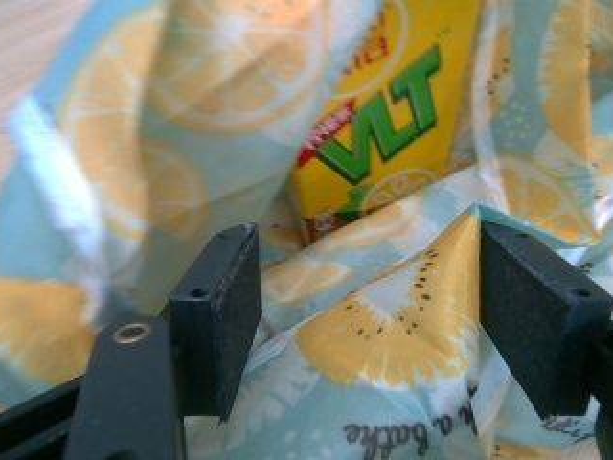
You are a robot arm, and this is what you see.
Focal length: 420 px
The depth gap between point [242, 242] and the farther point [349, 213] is 8.1 cm.
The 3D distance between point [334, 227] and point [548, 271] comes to 10.5 cm.
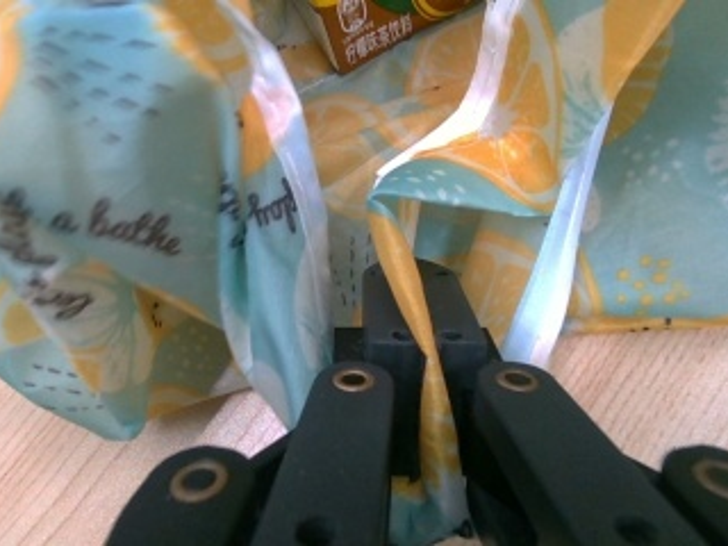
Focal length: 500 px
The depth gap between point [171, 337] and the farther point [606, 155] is 3.1 cm.
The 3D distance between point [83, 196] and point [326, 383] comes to 4.8 cm.
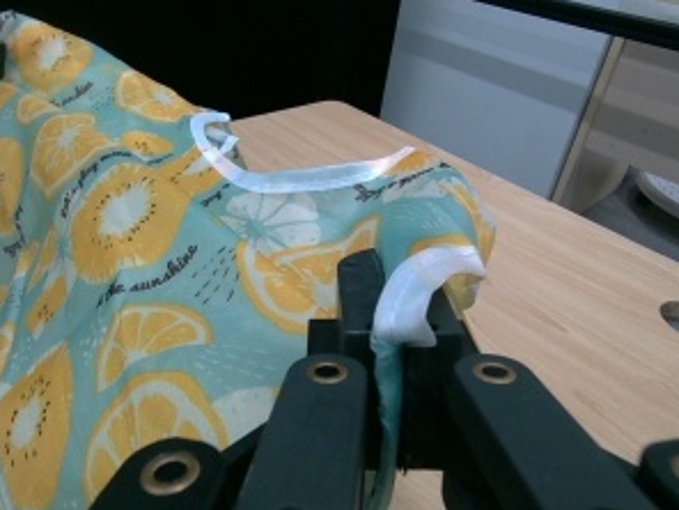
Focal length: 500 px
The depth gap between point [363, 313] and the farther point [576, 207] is 159.3 cm.
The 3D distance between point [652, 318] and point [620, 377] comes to 9.0 cm.
